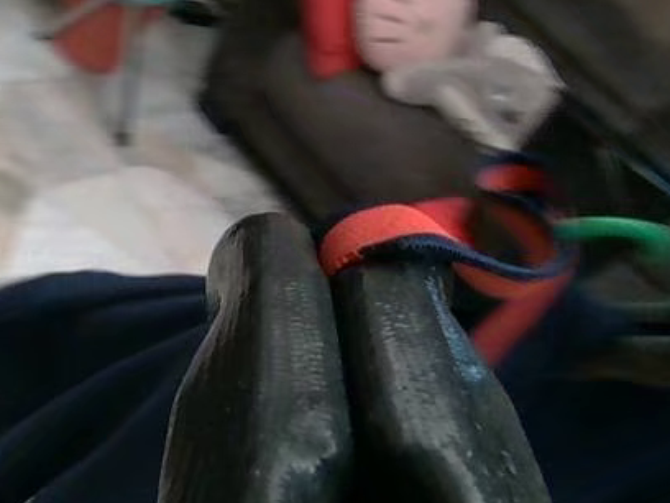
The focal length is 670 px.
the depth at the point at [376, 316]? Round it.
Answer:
7 cm.
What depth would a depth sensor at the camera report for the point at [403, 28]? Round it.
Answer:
153 cm.
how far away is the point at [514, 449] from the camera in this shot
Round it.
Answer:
6 cm.
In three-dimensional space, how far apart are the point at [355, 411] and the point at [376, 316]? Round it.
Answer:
1 cm.
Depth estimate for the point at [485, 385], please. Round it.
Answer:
6 cm.
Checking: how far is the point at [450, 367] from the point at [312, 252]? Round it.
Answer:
2 cm.
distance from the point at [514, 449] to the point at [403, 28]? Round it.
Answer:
157 cm.
